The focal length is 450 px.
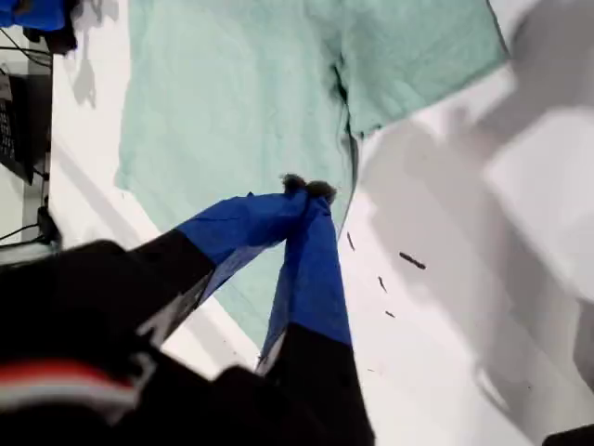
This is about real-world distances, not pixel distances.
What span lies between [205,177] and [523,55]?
237 mm

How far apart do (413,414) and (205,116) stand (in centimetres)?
24.2

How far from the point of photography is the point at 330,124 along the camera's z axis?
258 mm

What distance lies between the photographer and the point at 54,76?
1.779 ft

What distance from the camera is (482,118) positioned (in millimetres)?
196

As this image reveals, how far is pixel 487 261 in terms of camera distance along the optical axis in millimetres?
207

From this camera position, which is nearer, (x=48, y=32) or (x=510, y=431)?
(x=510, y=431)

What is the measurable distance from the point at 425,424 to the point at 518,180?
5.44 inches

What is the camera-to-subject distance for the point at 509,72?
0.18 meters

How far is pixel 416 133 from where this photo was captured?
22.0cm

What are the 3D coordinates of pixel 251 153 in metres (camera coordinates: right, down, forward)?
(-0.029, -0.047, 0.309)

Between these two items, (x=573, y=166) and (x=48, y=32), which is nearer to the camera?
(x=573, y=166)

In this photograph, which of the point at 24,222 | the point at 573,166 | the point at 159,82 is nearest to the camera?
the point at 573,166

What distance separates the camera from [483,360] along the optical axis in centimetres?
21.7

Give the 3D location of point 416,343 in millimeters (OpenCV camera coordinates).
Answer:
(64, 64, 241)

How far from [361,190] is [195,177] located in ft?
0.54

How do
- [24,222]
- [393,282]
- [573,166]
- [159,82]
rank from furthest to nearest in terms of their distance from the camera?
[24,222], [159,82], [393,282], [573,166]

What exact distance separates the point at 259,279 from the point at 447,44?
0.20 metres

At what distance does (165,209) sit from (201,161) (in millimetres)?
80

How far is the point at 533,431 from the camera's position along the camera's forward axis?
20.6 cm

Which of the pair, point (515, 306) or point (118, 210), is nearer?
point (515, 306)

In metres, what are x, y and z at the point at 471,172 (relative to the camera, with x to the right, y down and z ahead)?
(0.079, -0.023, 0.204)

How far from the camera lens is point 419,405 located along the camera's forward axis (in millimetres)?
246
